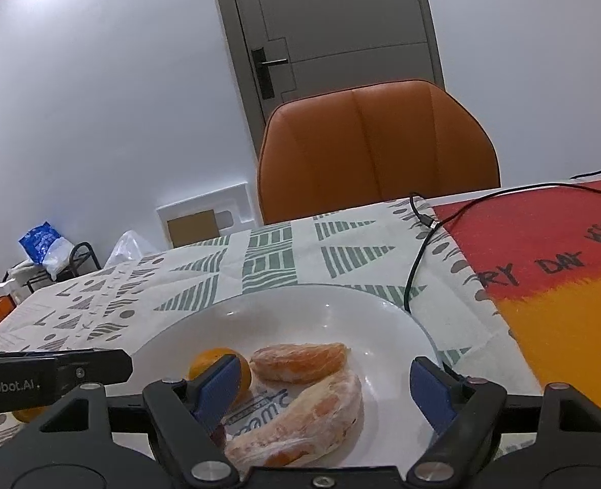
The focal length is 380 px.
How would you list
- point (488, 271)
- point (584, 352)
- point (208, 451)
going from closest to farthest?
1. point (208, 451)
2. point (584, 352)
3. point (488, 271)

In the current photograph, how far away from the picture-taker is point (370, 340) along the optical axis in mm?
226

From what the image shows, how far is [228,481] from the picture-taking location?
0.052 m

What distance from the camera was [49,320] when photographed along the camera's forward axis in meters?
0.432

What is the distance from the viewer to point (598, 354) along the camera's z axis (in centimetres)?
18.5

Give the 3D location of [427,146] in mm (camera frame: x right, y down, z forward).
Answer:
(255, -202, 724)

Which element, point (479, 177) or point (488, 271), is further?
point (479, 177)

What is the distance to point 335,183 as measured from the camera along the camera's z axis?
0.731 metres

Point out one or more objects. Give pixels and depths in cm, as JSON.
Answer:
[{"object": "white plate", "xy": [292, 306], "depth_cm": 27.1}]

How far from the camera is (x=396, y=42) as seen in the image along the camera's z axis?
1.469m

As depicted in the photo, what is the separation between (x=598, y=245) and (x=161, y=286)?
19.03 inches

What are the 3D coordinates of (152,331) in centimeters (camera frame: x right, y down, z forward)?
(-14.3, 8.1, 33.9)

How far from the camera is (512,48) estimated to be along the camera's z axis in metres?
0.904

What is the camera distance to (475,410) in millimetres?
72

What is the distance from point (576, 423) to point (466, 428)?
0.030 m

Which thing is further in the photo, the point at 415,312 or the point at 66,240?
the point at 66,240

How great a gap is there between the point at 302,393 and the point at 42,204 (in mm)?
2129

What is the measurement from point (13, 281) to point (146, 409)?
2258 millimetres
